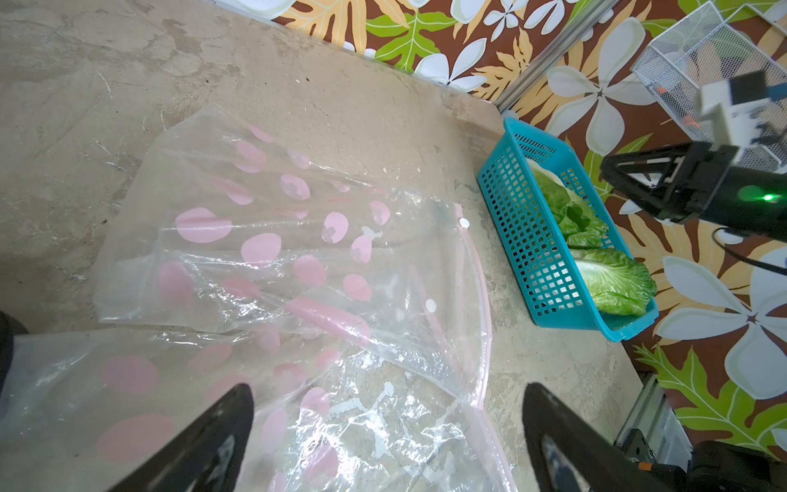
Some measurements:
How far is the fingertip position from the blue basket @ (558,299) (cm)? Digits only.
39.3
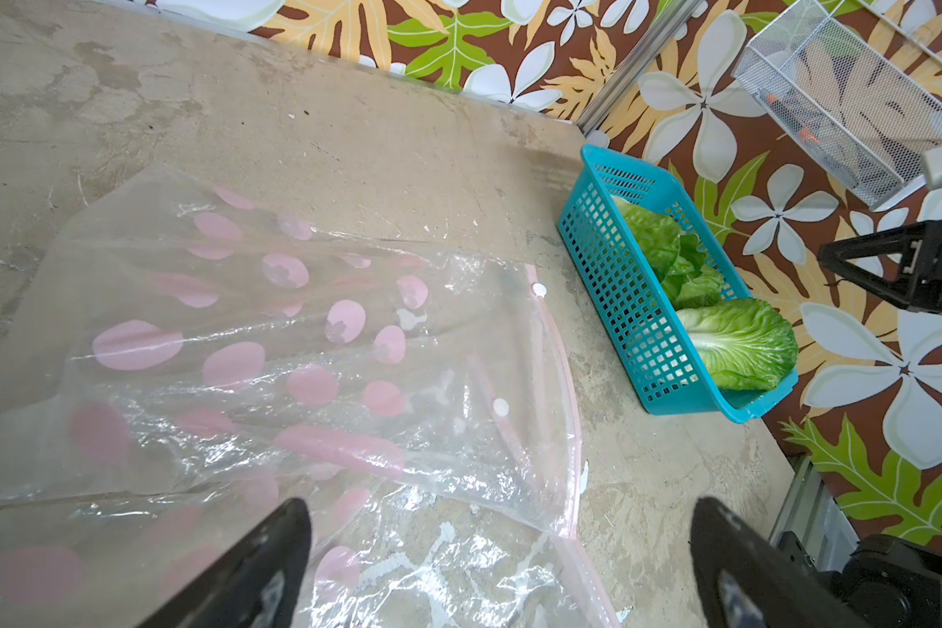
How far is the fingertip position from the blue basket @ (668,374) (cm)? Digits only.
38.5
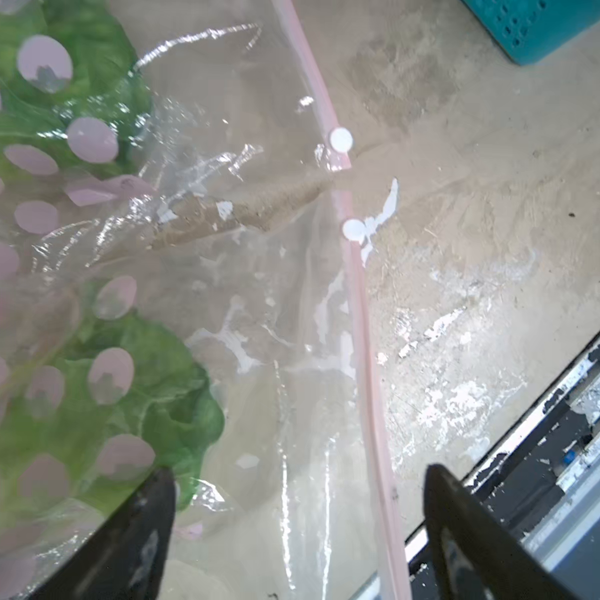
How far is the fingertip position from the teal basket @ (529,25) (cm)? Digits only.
32.4
